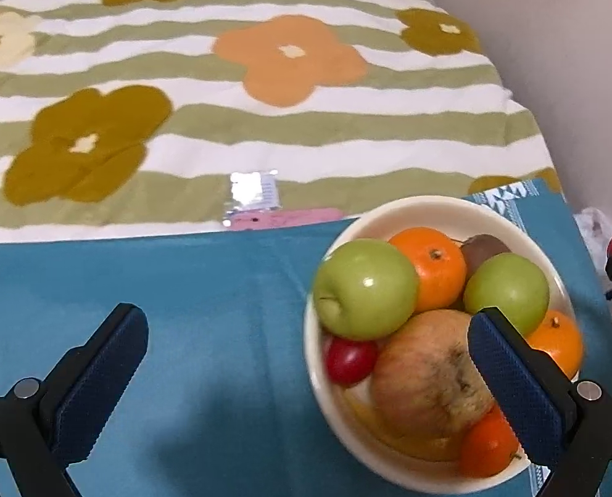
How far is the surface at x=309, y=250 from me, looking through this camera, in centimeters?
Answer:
About 26.8 cm.
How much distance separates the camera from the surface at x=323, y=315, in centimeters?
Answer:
About 19.2 cm.
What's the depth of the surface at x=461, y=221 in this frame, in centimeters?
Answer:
About 26.5 cm.
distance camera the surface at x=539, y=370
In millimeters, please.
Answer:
About 75 mm.
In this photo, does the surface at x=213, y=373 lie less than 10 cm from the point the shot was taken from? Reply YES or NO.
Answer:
NO.
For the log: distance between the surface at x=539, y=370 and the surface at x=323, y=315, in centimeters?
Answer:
About 12.6 cm.
